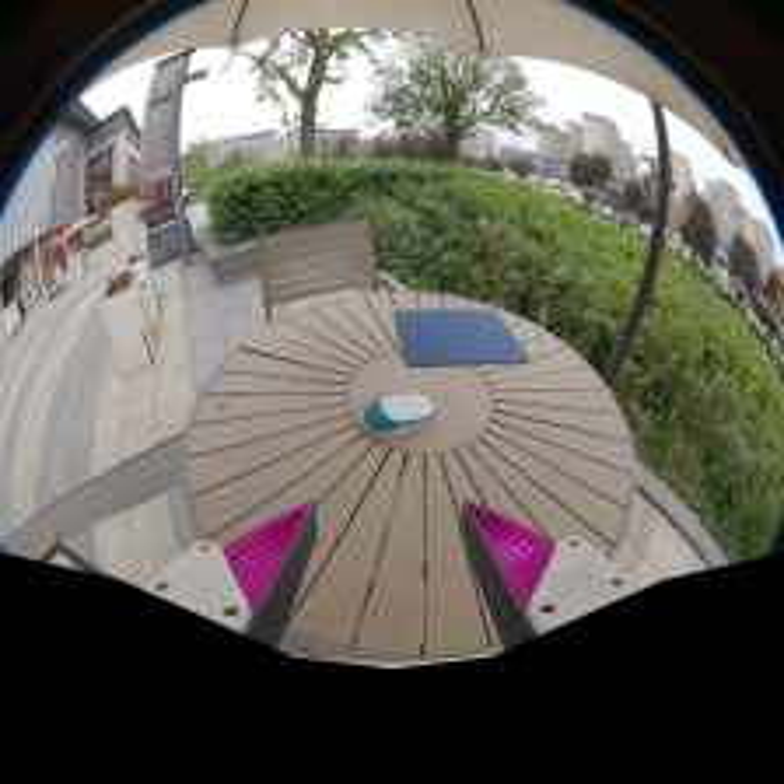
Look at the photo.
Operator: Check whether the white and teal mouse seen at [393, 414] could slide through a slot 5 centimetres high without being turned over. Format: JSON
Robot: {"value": true}
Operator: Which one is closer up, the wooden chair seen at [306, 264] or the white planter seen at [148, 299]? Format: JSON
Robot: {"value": "wooden chair"}
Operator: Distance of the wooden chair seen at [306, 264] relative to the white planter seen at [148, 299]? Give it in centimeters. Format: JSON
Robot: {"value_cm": 217.7}
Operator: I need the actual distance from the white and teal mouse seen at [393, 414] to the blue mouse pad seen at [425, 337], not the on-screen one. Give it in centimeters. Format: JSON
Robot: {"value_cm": 24.5}
